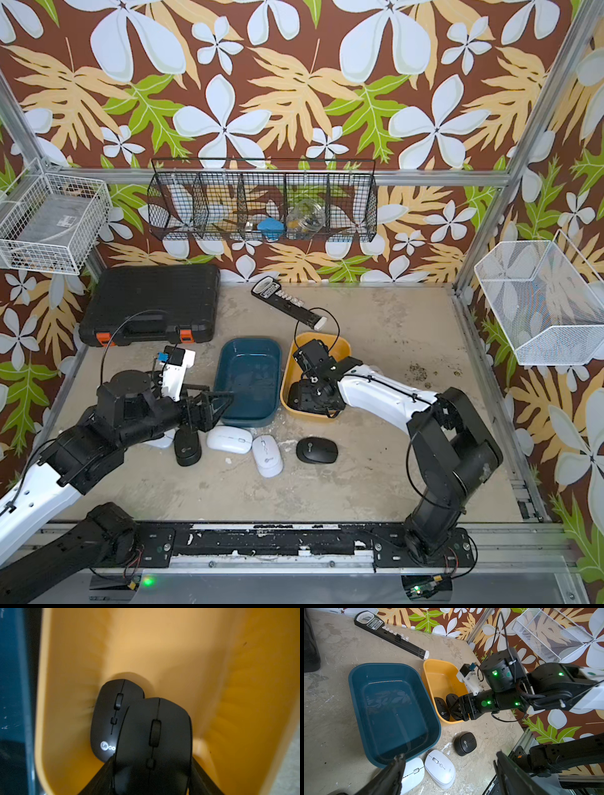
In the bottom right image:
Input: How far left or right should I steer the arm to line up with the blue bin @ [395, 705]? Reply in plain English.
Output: The horizontal offset in the image from the tool tip to the blue bin @ [395, 705] is 17.2 centimeters to the left.
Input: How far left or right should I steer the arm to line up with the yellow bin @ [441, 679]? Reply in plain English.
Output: The horizontal offset in the image from the tool tip to the yellow bin @ [441, 679] is 4.8 centimeters to the left.
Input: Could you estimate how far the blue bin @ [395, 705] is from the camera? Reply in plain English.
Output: The distance from the camera to the blue bin @ [395, 705] is 31.2 centimeters.
